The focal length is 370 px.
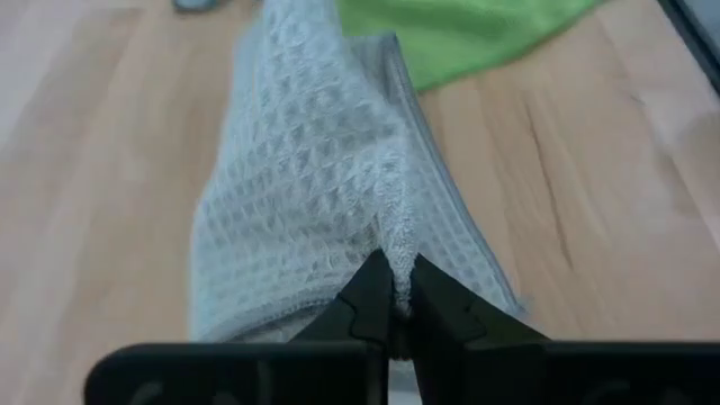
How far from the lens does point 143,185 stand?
7.61 inches

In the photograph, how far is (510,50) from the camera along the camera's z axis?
0.762 feet

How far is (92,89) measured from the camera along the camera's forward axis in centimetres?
23.0

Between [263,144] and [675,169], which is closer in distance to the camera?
[263,144]

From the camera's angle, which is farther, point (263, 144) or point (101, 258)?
point (101, 258)

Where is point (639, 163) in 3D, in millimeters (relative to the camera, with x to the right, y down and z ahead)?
(145, -22, 189)

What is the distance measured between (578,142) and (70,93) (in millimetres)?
308

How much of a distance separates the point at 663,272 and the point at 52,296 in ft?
0.911

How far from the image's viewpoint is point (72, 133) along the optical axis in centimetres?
21.3

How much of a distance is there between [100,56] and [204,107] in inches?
3.82

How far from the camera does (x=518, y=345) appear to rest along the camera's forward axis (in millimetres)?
42

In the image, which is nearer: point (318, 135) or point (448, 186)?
point (318, 135)

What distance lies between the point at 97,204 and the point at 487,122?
0.216 m

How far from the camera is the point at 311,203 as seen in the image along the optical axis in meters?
0.134

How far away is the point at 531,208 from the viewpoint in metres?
0.179

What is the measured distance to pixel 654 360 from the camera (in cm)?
3.5

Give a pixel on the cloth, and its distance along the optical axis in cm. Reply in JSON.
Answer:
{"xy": [305, 169], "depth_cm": 13.8}

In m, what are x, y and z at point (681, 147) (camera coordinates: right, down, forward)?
(0.171, -0.031, 0.193)
